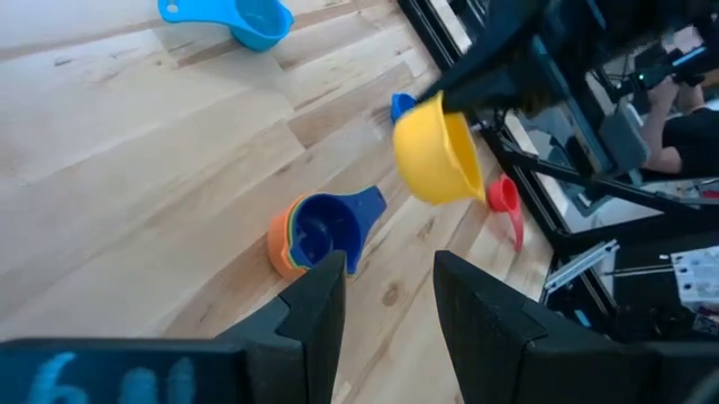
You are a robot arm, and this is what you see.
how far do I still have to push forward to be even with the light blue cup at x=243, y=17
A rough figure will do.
341 mm
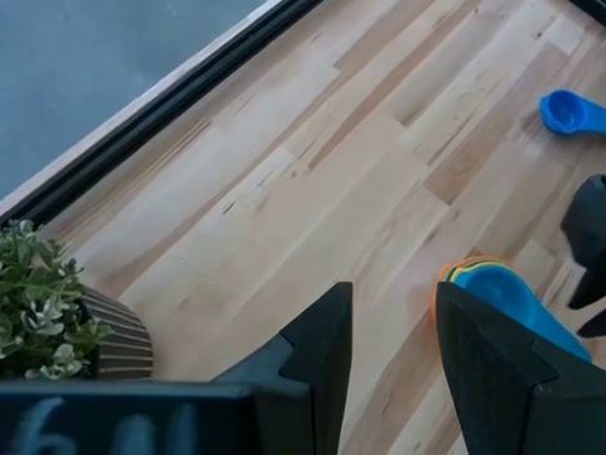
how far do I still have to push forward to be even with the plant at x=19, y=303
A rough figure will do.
64 mm
